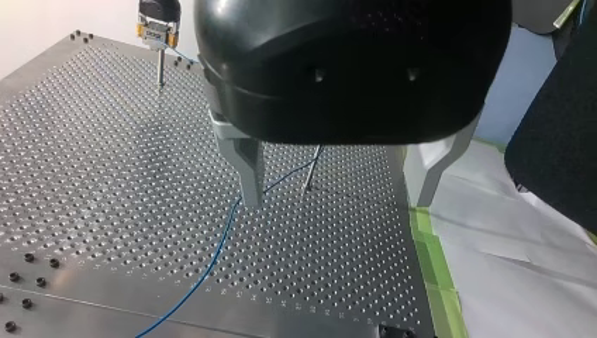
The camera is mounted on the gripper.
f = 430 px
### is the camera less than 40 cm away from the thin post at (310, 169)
nope

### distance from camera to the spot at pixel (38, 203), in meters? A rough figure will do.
about 0.59 m

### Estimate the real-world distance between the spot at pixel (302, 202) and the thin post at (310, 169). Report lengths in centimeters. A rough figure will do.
about 6 cm

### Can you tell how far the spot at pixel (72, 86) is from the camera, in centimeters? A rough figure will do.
about 84 cm

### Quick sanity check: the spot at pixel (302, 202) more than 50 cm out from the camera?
yep

